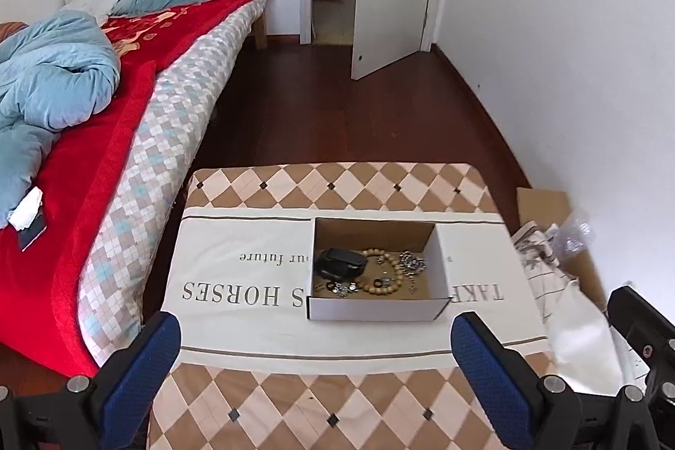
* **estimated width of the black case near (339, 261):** 7 cm
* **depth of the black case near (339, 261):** 44 cm
